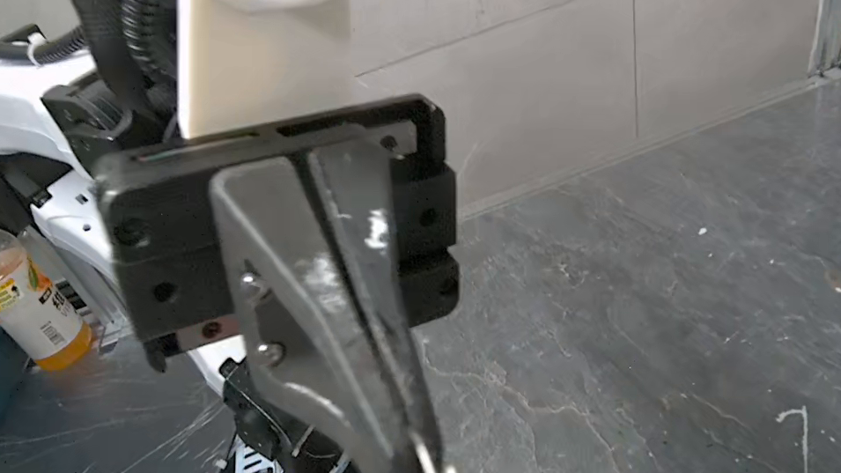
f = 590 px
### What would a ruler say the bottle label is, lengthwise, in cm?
9.9

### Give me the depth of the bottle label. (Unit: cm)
65.4

